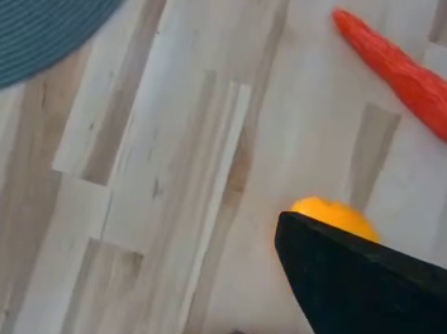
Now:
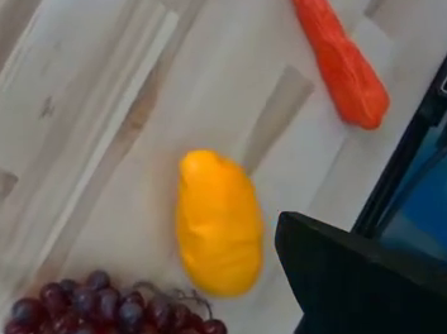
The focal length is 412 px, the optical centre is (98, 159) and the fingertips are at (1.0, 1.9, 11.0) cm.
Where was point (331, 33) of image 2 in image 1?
[401, 65]
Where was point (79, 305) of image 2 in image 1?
out of view
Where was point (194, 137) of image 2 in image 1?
[295, 187]
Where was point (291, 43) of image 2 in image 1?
[365, 83]
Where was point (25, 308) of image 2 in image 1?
out of view
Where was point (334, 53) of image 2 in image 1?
[411, 82]
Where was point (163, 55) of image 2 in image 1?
[247, 121]
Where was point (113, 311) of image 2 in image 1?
out of view
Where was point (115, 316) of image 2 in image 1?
out of view
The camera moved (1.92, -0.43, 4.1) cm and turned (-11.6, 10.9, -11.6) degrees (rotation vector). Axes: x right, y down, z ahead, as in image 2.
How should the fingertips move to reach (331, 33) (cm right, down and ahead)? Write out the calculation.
In image 1: (401, 65)
Lens distortion: small
Without the rotation = (401, 65) rotated by (11.6, -10.9, 11.6) degrees = (325, 42)
Shift in y = 42 - 33 = 9 px, too small to triangulate
Estimated depth ≈ 29.6 cm
Right of the camera ≈ 16.9 cm
Down from the camera ≈ -9.2 cm
Offset = (right, down, depth) - fingertips = (16.9, -9.2, 29.6) - (1.0, 1.9, 11.0) = (15.9, -11.1, 18.6) cm
Would closing now pinch that exact spot? no
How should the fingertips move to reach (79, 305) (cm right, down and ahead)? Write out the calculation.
In image 1: out of view, so can't triangulate
Estimated depth ≈ 26.5 cm
Right of the camera = (x - centre x) · depth / focal length = (79 - 98) · 26.5 / 412 = -1.2 cm
Down from the camera = (y - centre y) · depth / focal length = (305 - 159) · 26.5 / 412 = 9.4 cm
Offset = (right, down, depth) - fingertips = (-1.2, 9.4, 26.5) - (1.0, 1.9, 11.0) = (-2.2, 7.5, 15.5) cm
Would closing now pinch that exact spot? no
